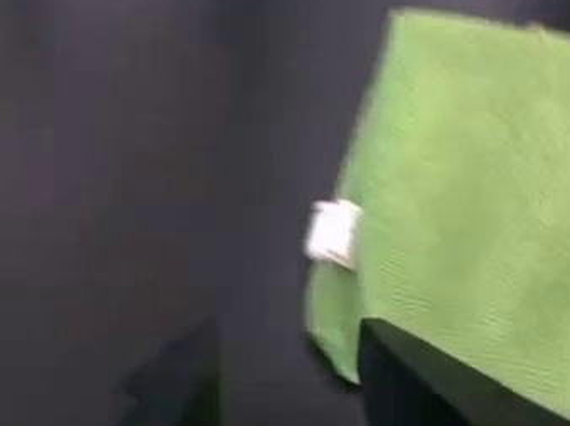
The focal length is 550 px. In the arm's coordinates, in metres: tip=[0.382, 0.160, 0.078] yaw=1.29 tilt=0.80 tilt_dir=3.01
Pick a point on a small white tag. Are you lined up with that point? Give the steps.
Small white tag: at (334, 216)
Going straight down, the gripper lands at: (311, 398)
Gap right in the picture ≈ 0.012 m
Gap up in the picture ≈ 0.065 m
Picture right, in the arm's axes = (cos(yaw), sin(yaw)) = (cos(1.29), sin(1.29)) = (0.277, 0.961)
Picture up, in the arm's axes = (-sin(yaw), cos(yaw)) = (-0.961, 0.277)
Move = gap right × picture right + gap up × picture up = 0.012 × (0.277, 0.961) + 0.065 × (-0.961, 0.277) = (-0.059, 0.030) m
Target = tip + move = (0.382, 0.160) + (-0.059, 0.030) = (0.323, 0.190) m
Distance to move = √((-0.059)² + 0.030²) = 0.066 m
Lined up (within 0.02 m)? 0.066 ≥ 0.02, so no
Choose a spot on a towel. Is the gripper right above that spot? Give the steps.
Towel: at (564, 170)
Going straight down, the gripper lands at: (311, 398)
Gap right in the picture ≈ 0.096 m
Gap up in the picture ≈ 0.076 m
Picture right, in the arm's axes = (cos(yaw), sin(yaw)) = (cos(1.29), sin(1.29)) = (0.277, 0.961)
Picture up, in the arm's axes = (-sin(yaw), cos(yaw)) = (-0.961, 0.277)
Move = gap right × picture right + gap up × picture up = 0.096 × (0.277, 0.961) + 0.076 × (-0.961, 0.277) = (-0.046, 0.113) m
Target = tip + move = (0.382, 0.160) + (-0.046, 0.113) = (0.336, 0.273) m
Distance to move = √((-0.046)² + 0.113²) = 0.122 m
Lined up (within 0.02 m)? 0.122 ≥ 0.02, so no
